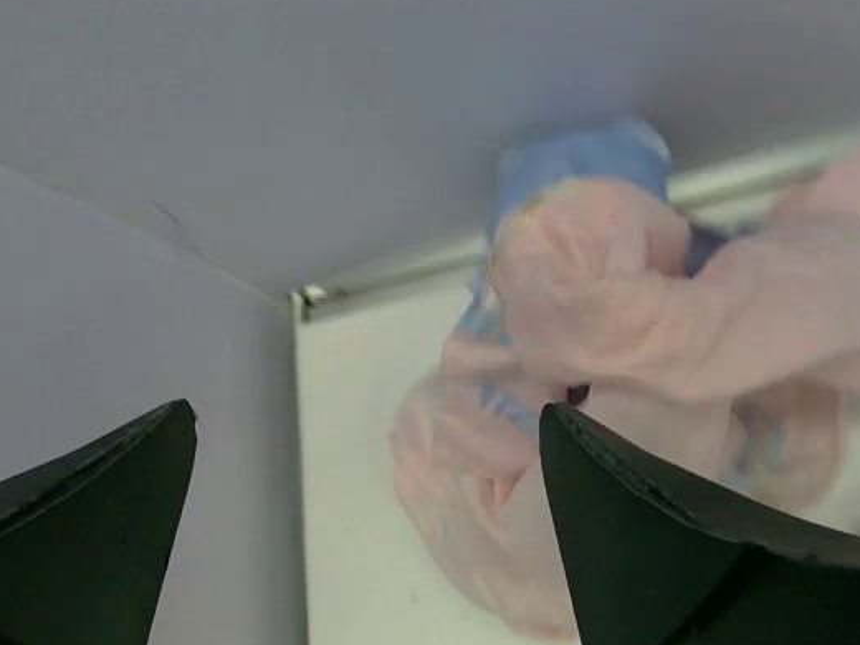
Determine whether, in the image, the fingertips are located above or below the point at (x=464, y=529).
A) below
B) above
B)
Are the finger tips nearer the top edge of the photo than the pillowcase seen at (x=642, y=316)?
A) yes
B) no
B)
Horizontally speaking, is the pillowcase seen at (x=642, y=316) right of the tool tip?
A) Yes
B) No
A)
